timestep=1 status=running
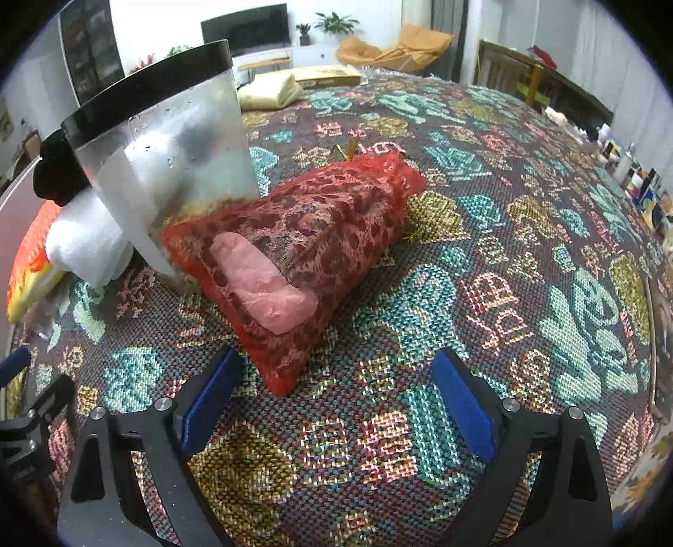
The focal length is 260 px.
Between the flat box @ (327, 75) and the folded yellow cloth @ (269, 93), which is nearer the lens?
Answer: The folded yellow cloth
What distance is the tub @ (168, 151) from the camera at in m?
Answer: 0.077m
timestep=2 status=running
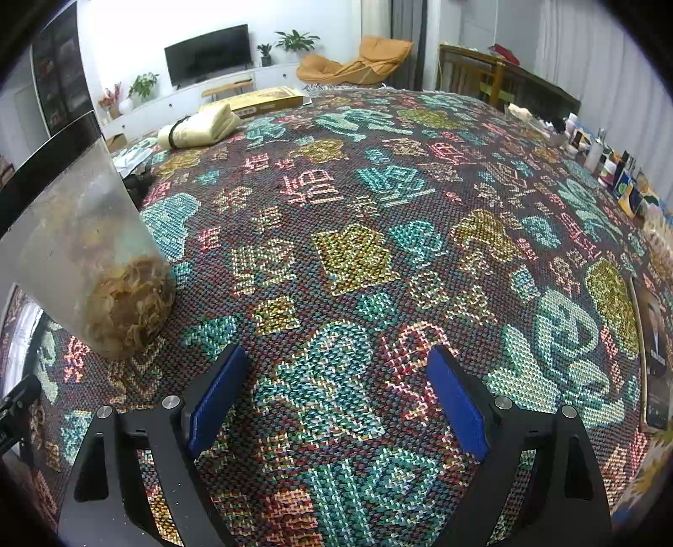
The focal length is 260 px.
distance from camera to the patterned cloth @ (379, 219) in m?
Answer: 0.172m
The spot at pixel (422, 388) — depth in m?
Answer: 0.104m
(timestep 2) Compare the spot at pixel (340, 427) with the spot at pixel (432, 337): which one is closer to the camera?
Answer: The spot at pixel (340, 427)
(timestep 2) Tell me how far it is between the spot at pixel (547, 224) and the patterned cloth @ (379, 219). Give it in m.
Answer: 0.170m
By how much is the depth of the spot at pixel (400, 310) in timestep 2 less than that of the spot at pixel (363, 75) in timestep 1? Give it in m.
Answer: 0.215m
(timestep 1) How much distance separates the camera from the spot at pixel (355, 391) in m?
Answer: 0.105m
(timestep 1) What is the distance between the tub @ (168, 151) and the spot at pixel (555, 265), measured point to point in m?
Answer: 0.234m
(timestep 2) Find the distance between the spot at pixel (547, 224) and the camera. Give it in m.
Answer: 0.177m
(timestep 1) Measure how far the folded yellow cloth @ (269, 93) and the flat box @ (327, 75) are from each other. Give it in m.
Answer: 0.145m
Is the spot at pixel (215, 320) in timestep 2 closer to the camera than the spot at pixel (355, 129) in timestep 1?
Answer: Yes
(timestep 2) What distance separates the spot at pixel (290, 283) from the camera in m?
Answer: 0.141m
